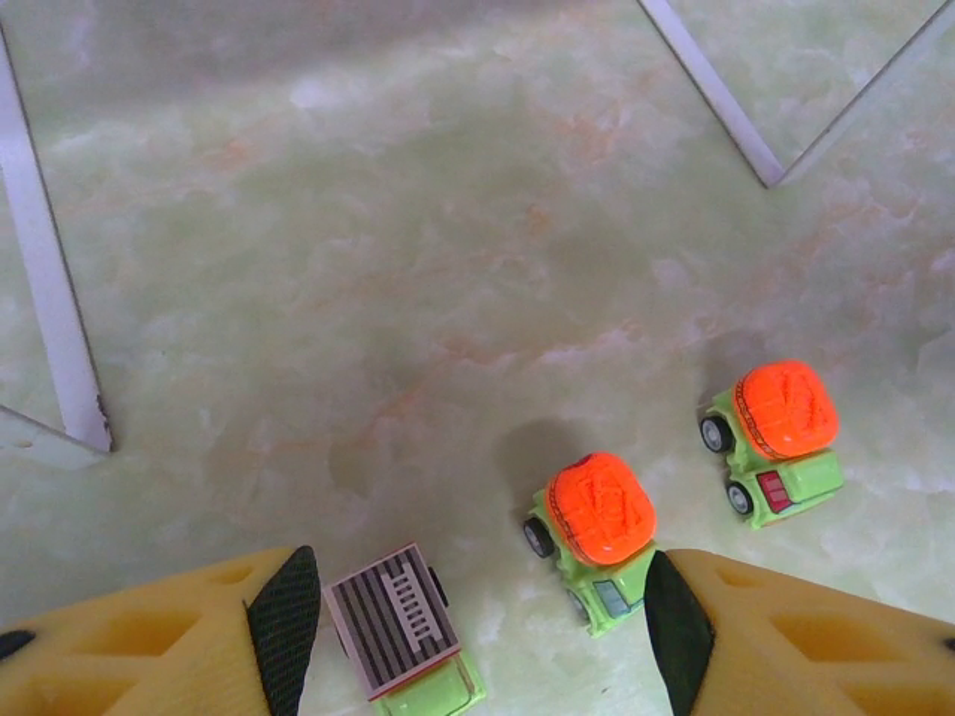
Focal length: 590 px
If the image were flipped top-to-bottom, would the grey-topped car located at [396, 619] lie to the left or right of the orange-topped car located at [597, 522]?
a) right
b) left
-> b
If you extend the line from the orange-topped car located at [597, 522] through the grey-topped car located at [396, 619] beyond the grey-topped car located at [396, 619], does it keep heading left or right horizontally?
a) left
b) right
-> a
